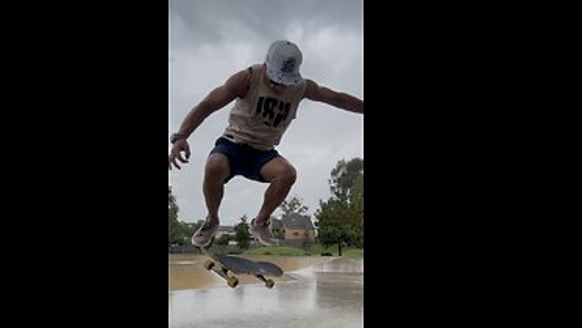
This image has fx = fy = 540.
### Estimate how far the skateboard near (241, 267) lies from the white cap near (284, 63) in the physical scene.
1.8 m

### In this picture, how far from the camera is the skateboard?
4.6 m

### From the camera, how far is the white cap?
3.6 m

